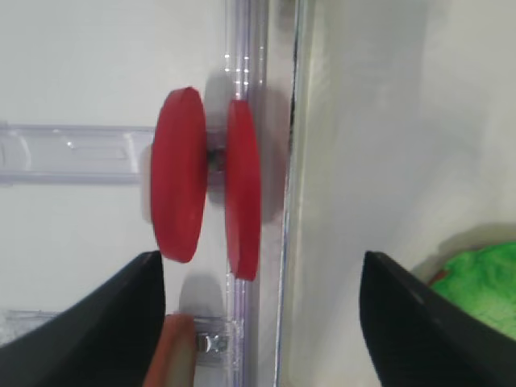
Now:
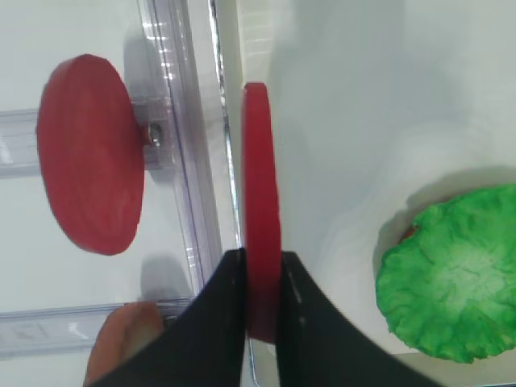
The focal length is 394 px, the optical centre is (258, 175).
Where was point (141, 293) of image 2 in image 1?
[178, 306]
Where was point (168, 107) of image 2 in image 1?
hidden
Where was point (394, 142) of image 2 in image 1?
[432, 191]
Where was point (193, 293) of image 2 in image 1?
[226, 313]
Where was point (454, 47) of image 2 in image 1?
[494, 114]
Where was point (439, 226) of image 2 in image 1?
[469, 273]
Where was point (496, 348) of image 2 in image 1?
out of view
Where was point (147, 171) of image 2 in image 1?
[207, 193]
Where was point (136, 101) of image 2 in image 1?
[210, 129]
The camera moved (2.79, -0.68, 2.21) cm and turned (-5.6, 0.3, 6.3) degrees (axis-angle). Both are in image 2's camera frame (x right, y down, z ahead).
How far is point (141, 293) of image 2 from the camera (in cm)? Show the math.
In image 1: (178, 306)
Lens distortion: small
Corrected for the turn = (178, 306) rotated by (5.6, -0.3, -6.3) degrees = (191, 272)
Parallax in x = 191 − 141 = 50 px
Pixels from centre = 191 − 258 = -67 px
Depth = (focal length × move right − pixels from centre × move ahead) / parallax = (394 × 2.79 − (-67) × 2.21) / 50 = (1099.26 − (-148.07)) / 50 = 1247.33 / 50 = 24.9 cm
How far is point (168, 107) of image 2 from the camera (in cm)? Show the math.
In image 1: hidden, so can't triangulate
Depth ≈ 20.3 cm
